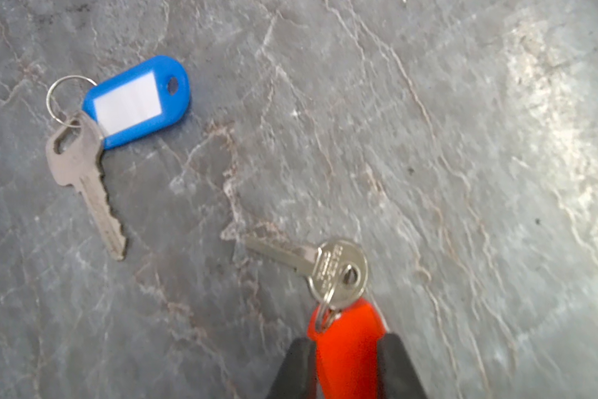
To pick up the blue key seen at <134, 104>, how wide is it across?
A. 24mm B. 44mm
A
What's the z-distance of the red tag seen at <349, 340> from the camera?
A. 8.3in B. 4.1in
B
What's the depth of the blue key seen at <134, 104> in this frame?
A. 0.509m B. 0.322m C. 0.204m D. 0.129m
D
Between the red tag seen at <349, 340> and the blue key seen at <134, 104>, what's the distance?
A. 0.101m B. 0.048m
A
